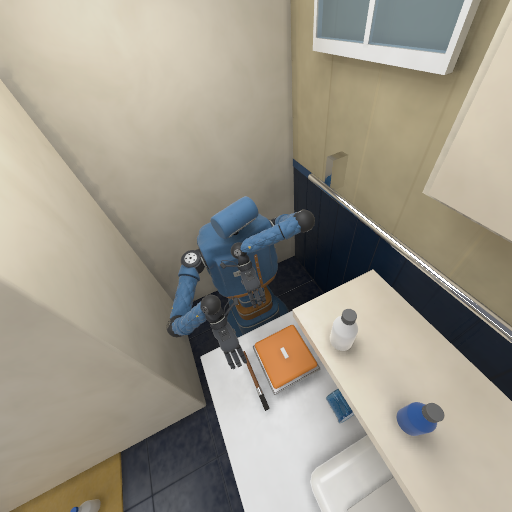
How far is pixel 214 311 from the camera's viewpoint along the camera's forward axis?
83.0 cm

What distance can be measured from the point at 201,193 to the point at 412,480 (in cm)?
167.4

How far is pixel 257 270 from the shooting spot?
4.440ft

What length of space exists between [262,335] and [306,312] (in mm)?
467

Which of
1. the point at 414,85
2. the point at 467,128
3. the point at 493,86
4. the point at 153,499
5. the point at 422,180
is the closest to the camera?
the point at 493,86

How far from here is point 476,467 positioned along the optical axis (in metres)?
0.55

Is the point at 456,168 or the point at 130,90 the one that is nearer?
the point at 456,168

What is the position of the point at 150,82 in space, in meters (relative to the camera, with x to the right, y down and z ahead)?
(-0.523, -0.861, 1.185)

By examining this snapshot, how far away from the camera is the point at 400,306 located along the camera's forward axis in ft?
2.69

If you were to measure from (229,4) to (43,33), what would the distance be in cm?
79.6

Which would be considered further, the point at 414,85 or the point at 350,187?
the point at 350,187

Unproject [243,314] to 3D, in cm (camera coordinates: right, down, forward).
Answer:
(-8.8, 41.0, 167.3)

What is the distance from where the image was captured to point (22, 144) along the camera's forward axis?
892 mm

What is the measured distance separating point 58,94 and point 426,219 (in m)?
1.71

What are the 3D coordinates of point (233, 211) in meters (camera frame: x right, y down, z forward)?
(-0.097, -0.193, 1.035)

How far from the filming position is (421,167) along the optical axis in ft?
3.04

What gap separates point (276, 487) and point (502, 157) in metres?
1.21

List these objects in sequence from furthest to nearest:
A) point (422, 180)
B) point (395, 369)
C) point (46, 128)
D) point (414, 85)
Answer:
point (46, 128) > point (422, 180) > point (414, 85) > point (395, 369)

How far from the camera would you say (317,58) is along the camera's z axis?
119.1 centimetres

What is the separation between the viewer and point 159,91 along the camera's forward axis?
122.3cm

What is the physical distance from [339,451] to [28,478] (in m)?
1.74

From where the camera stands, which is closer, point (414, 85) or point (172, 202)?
point (414, 85)

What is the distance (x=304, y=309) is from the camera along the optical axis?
86.2cm
